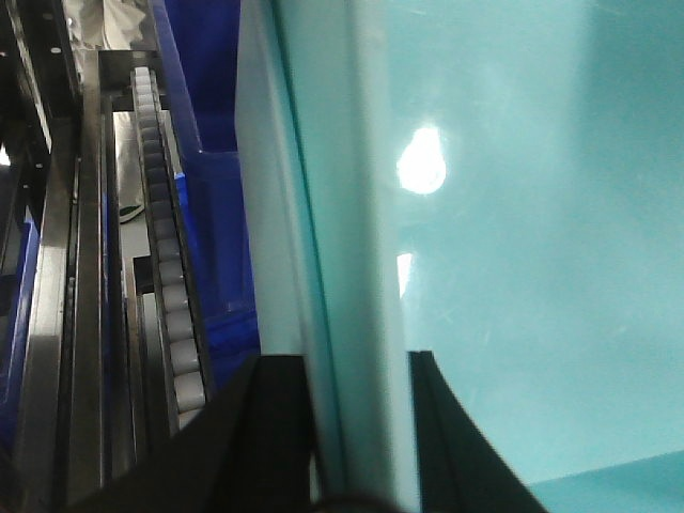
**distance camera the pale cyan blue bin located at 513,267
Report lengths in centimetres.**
20.2 cm

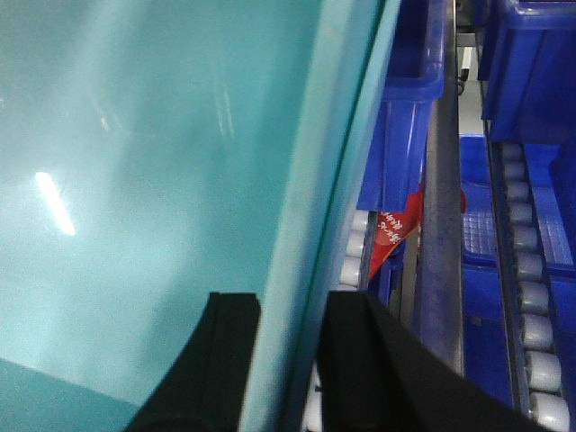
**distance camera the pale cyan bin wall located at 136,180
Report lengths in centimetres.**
22.3 cm

